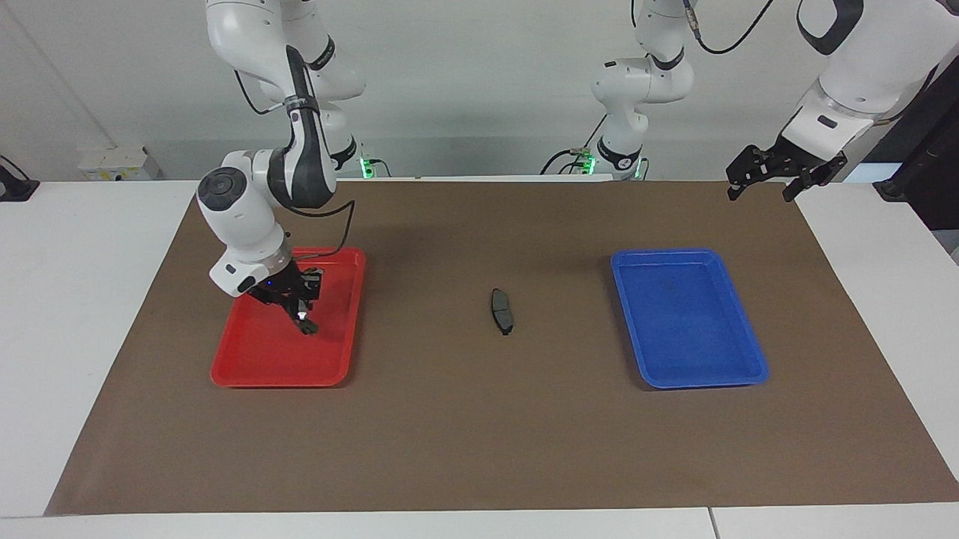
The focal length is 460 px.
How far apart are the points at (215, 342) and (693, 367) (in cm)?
98.1
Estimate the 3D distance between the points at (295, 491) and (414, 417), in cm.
23.4
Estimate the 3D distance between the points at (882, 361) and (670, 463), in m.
0.54
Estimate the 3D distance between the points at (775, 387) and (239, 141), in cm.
197.4
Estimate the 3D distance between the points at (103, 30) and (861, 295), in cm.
228.5
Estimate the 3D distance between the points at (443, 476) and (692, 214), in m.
0.88
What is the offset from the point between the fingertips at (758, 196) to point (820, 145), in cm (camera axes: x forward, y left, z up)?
-19.9, 4.8, 2.9
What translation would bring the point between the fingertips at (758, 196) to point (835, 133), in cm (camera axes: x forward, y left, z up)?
-20.2, 3.3, 4.2
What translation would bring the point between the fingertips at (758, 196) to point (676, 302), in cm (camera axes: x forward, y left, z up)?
28.3, 1.1, -19.1
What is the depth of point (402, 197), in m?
1.20
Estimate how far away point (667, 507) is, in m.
0.79
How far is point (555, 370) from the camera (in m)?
0.93
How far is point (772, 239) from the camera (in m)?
1.15
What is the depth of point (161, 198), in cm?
118.0
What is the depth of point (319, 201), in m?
0.75
